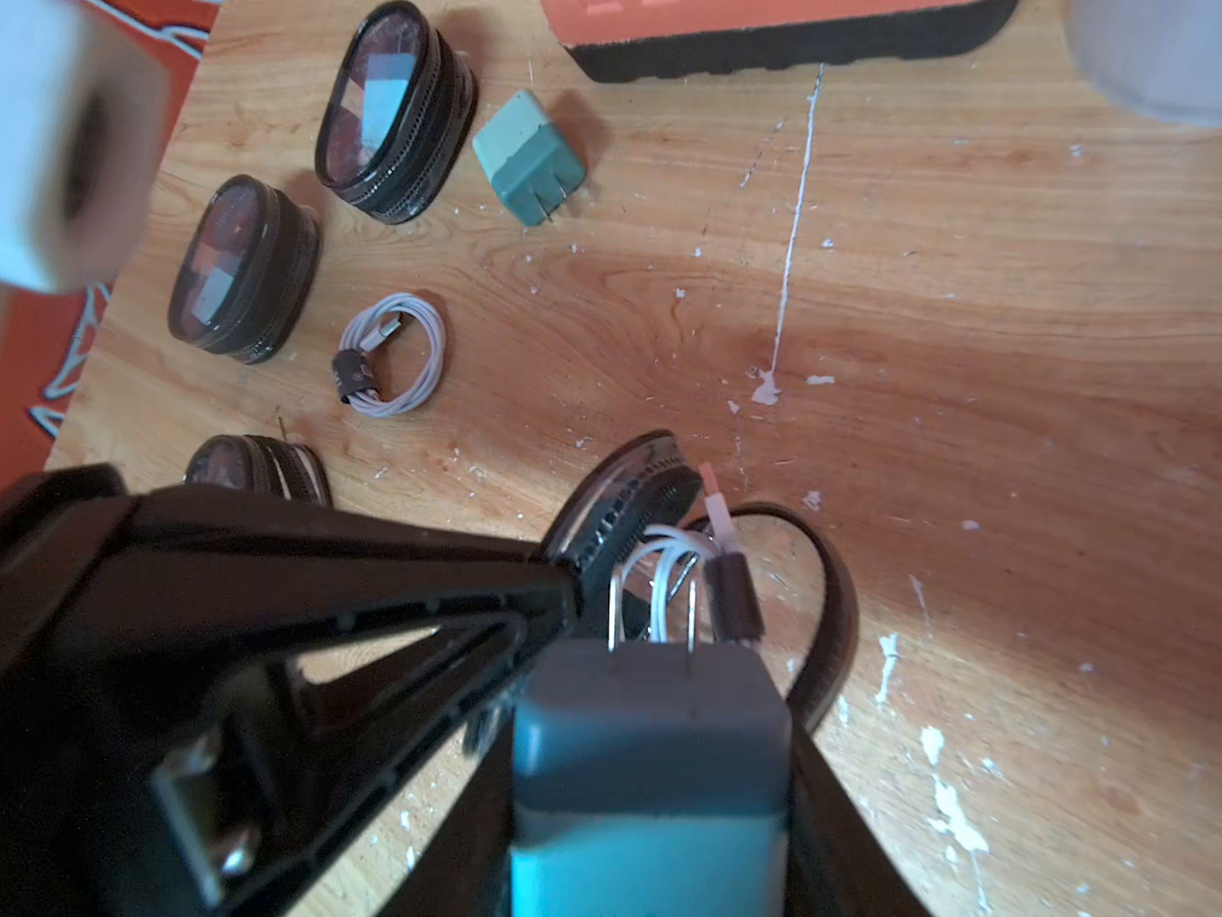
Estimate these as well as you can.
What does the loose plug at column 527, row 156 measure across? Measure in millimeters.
Around 40 mm across.
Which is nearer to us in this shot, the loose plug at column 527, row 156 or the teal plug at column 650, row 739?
It's the teal plug.
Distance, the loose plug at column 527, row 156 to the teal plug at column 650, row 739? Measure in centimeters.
approx 24.2 cm
